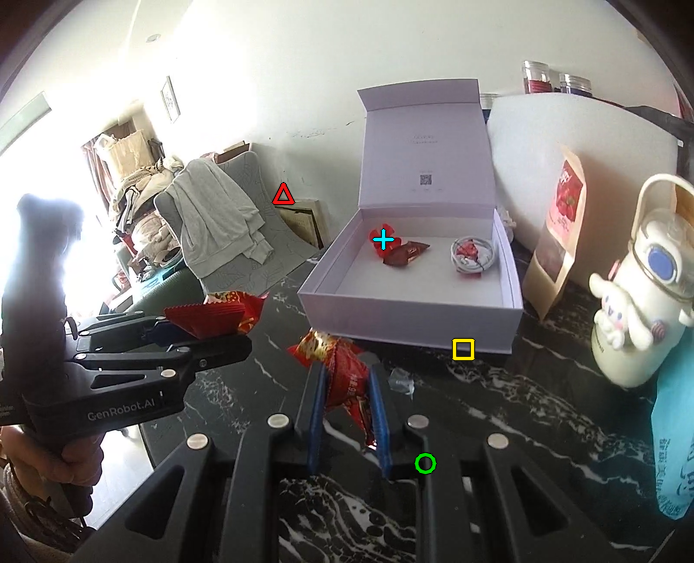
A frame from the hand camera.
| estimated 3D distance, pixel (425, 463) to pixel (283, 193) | 1.192 m |
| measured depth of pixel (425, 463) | 0.057 m |
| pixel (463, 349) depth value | 0.244 m |
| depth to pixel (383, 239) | 0.386 m |
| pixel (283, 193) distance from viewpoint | 1.092 m |
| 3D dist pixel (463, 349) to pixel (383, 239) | 0.209 m |
